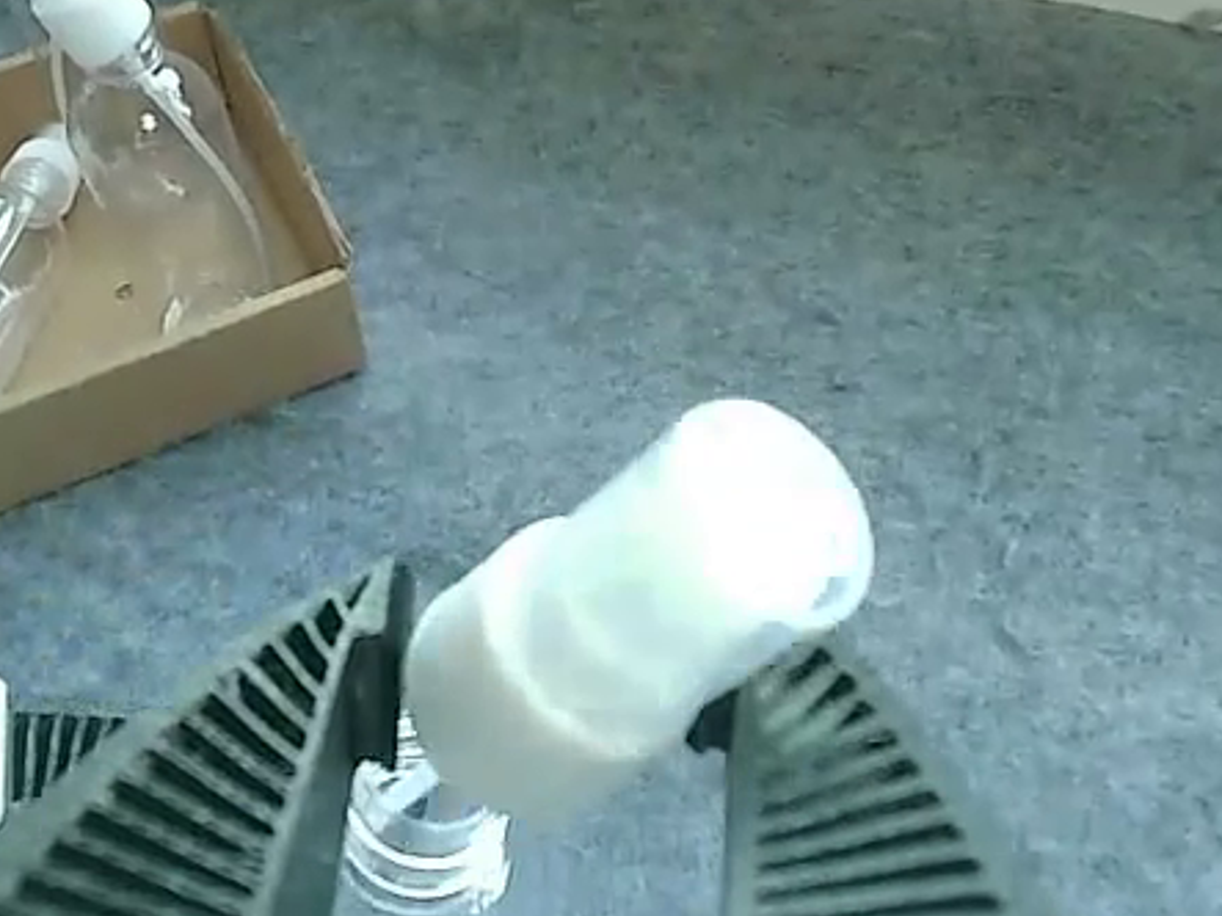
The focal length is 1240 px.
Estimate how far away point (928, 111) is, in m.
0.432
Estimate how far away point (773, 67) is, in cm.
45.4
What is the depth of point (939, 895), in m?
0.083
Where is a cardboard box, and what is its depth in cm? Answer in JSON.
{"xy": [106, 390], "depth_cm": 33.2}
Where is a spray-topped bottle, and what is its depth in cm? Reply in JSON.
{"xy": [147, 120], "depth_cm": 31.8}
